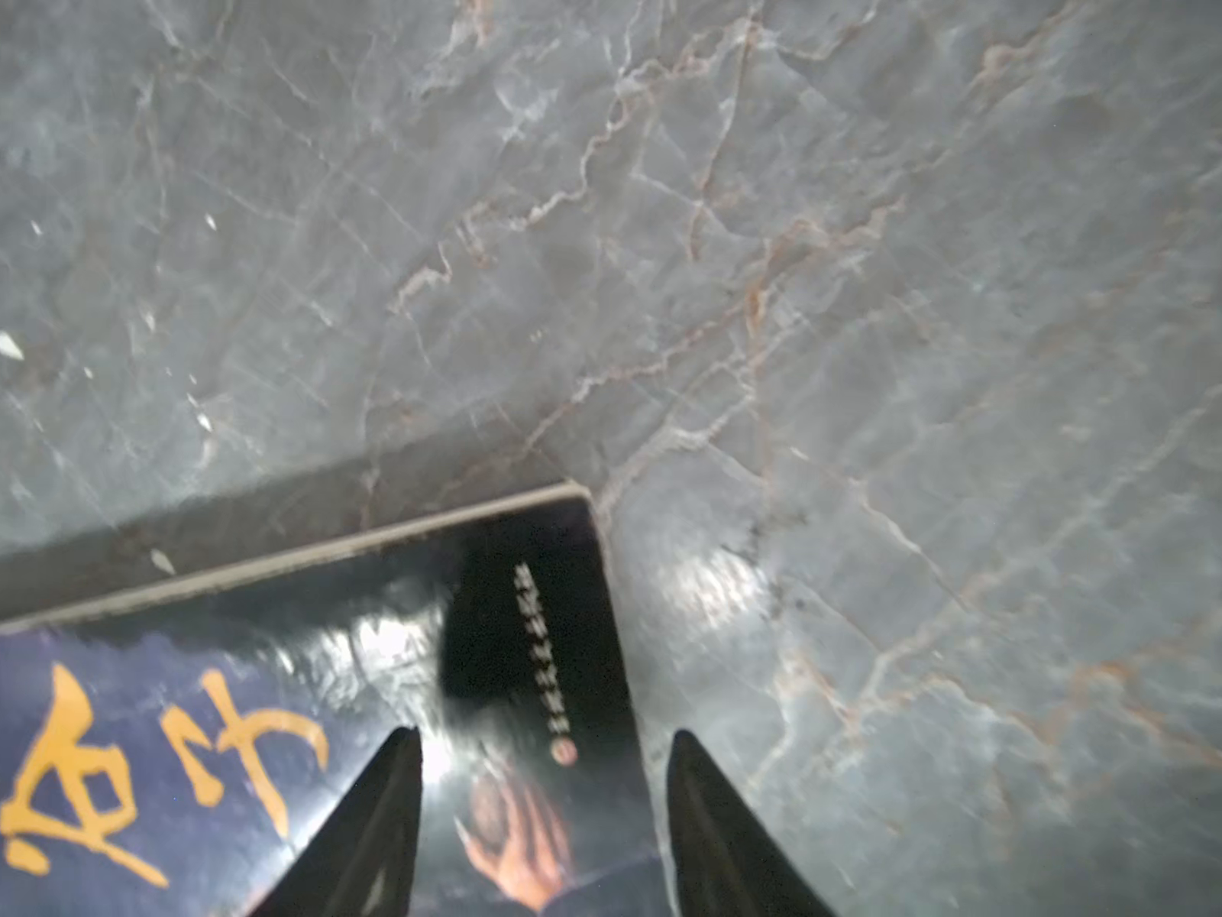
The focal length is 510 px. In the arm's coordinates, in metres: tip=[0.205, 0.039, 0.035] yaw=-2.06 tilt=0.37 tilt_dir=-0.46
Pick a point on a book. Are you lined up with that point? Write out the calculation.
Book: pixel (109, 756)
Going straight down, the gripper lands at: (552, 696)
Error right in the image ~ -0.096 m
Error up in the image ~ -0.011 m
Image right, in the arm's axes = (cos(yaw), sin(yaw)) = (cos(-2.06), sin(-2.06)) = (-0.470, -0.883)
Image up, in the arm's axes = (-sin(yaw), cos(yaw)) = (0.883, -0.470)
Move = error right * image right + error up * image up = -0.096 * (-0.470, -0.883) + (-0.011) * (0.883, -0.470) = (0.035, 0.090) m
Target = tip + move = (0.205, 0.039) + (0.035, 0.090) = (0.240, 0.129) m
Distance to move = sqrt(0.035**2 + 0.090**2) = 0.097 m
Lined up (within 0.02 m)? 0.097 >= 0.02, so no
